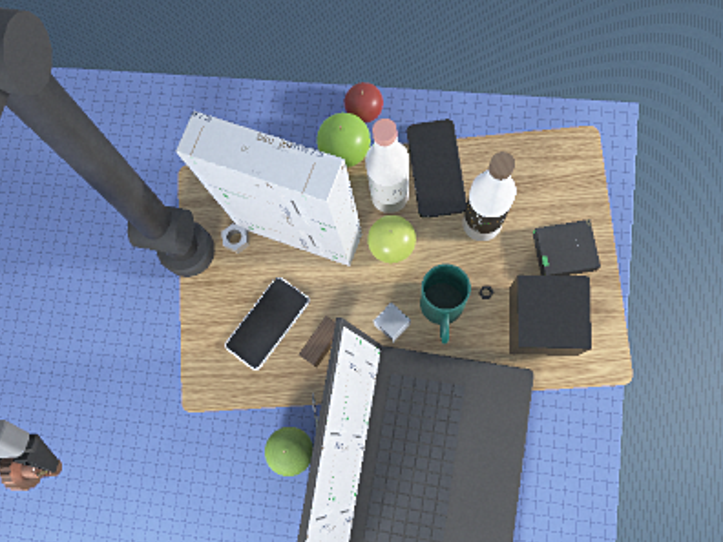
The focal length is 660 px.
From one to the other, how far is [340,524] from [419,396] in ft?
0.713

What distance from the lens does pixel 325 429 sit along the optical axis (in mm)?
777

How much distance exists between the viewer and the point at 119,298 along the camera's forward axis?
3.461ft

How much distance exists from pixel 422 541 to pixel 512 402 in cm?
23.8

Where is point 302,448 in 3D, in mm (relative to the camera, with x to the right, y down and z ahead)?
(-84, 252, 920)

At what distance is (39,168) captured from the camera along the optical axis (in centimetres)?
112.1

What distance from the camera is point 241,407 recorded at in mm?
998

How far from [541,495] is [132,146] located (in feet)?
2.809

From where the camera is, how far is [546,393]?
971mm

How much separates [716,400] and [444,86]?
121.5 centimetres

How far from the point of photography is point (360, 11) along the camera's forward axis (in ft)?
7.216

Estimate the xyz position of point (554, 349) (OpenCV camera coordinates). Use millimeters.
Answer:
(267, 110, 916)

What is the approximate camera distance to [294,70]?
7.110 ft

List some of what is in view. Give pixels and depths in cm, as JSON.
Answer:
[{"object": "bottle", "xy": [387, 168], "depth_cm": 90.3}, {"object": "block", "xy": [318, 342], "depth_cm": 98.0}, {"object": "box", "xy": [274, 187], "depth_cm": 77.4}]

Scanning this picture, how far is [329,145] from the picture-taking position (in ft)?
3.334
